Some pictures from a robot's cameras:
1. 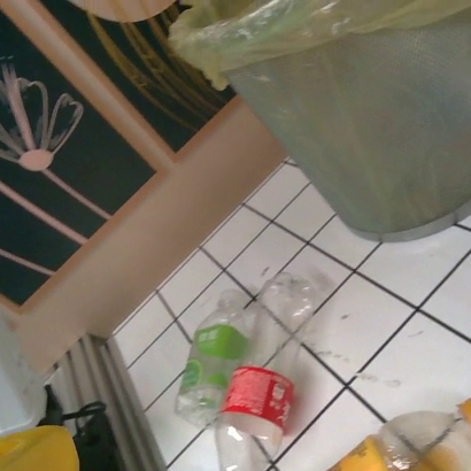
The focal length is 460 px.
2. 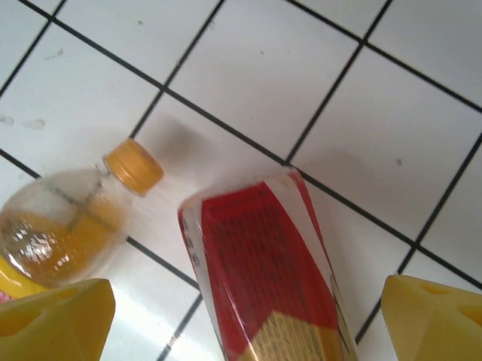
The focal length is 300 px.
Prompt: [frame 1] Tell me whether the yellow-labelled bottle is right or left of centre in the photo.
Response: right

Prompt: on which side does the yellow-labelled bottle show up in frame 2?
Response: left

